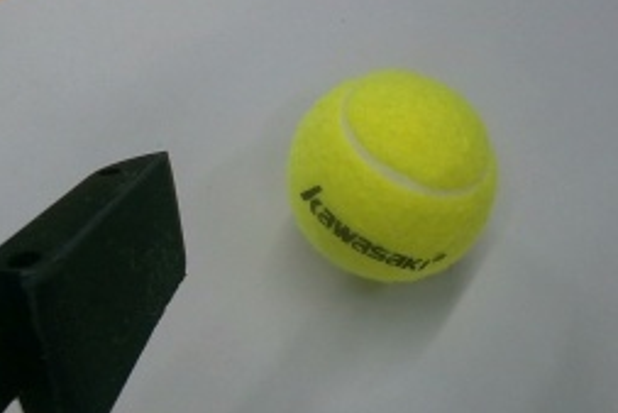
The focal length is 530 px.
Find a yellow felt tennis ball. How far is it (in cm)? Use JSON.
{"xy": [392, 177], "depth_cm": 13.9}
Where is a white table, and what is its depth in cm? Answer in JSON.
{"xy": [616, 42], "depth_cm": 27.1}
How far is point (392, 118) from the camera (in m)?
0.142
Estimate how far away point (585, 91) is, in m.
0.252
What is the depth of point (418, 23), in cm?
25.7
